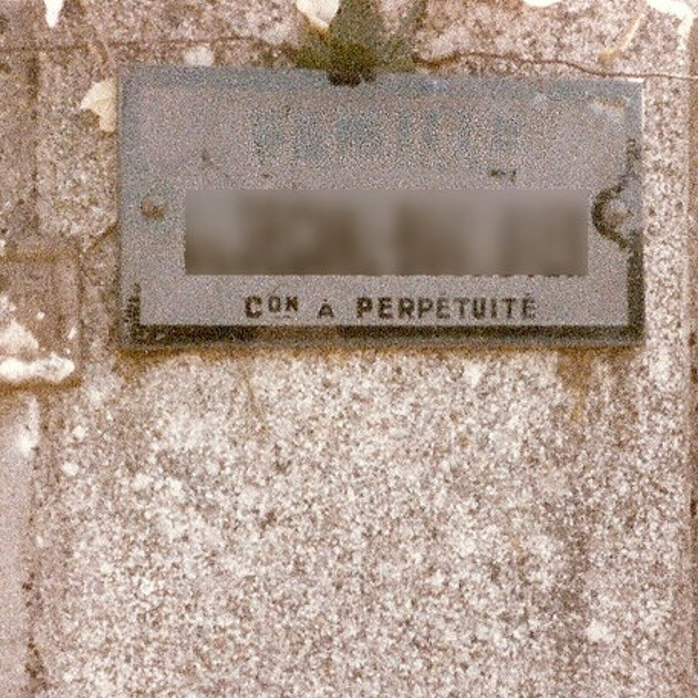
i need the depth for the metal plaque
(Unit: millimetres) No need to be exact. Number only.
447

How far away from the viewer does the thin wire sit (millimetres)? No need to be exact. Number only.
455

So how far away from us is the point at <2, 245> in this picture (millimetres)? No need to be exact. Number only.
432

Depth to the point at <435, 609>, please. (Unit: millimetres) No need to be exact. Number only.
455

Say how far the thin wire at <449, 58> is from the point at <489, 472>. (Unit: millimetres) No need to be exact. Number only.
160

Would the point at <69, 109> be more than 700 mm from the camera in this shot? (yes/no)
No.

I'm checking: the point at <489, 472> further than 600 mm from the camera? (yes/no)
No.

